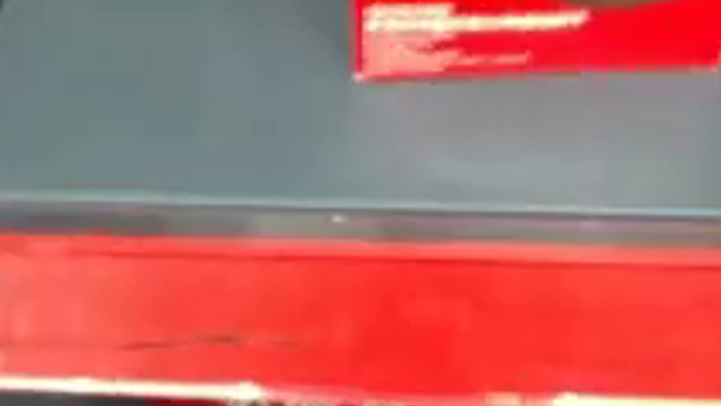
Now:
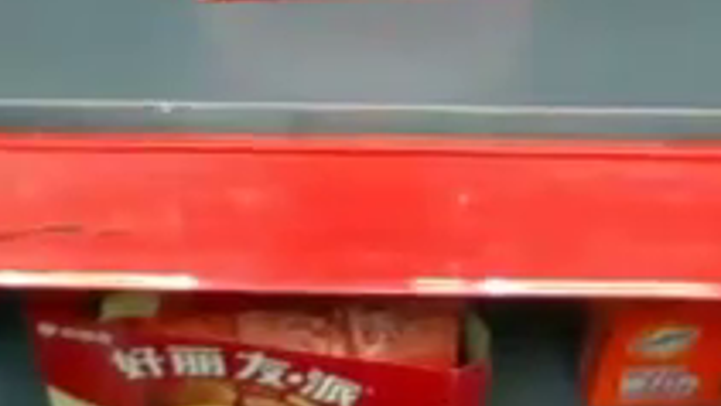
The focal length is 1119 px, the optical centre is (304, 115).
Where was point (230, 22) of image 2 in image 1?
[389, 108]
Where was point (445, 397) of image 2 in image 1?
out of view
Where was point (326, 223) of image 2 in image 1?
[510, 341]
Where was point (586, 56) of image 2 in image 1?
out of view
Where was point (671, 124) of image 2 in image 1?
out of view
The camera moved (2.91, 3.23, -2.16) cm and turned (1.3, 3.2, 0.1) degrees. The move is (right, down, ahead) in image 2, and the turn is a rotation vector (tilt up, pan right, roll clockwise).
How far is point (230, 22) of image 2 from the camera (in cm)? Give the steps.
Same point in image 1: (389, 108)
Lens distortion: small
Without the rotation = (389, 108) rotated by (-1.3, -3.2, -0.1) degrees = (326, 133)
Parallax in y = 133 - 22 = 111 px
Pixels from centre = 133 - 115 = 18 px
Depth = (focal length * move down - pixels from centre * move ahead) / parallax = (1119 * 3.23 - 18 * (-2.16)) / 111 = (3614.37 - (-38.88)) / 111 = 3653.25 / 111 = 32.9 cm
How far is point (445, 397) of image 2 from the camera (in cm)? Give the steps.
Same point in image 1: out of view, so can't triangulate
Depth by eye: about 61.4 cm
